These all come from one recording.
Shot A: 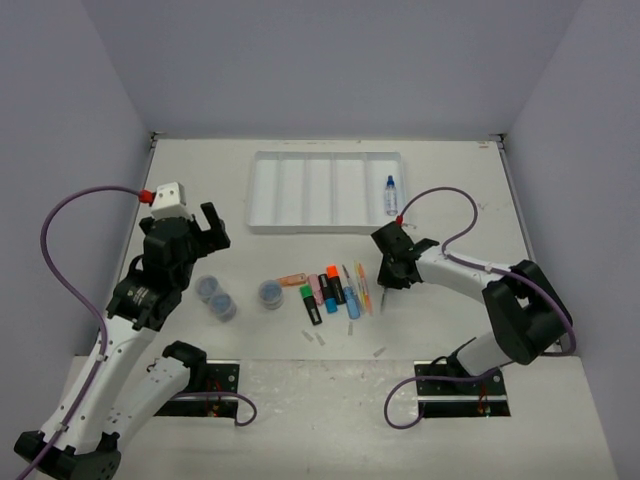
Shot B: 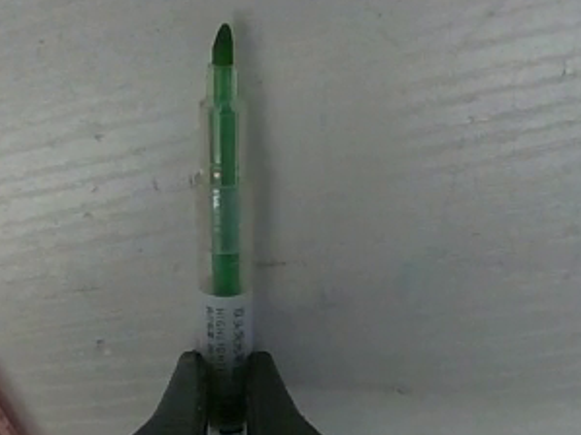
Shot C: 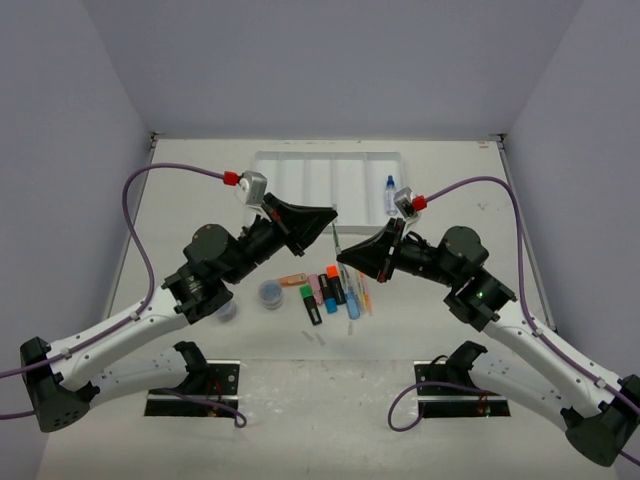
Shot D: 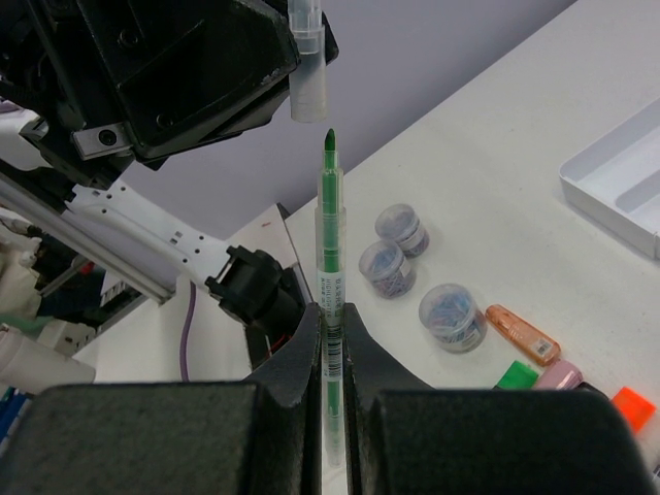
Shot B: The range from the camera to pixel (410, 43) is 12.4 cm.
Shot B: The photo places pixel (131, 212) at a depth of 13.7 cm.
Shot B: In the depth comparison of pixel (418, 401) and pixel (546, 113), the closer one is pixel (546, 113).
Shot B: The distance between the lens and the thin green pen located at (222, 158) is 12.9 cm.
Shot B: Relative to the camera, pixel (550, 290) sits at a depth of 14.1 cm.
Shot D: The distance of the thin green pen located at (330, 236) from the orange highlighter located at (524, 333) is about 34.4 cm.
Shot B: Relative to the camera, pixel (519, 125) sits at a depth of 12.9 cm.
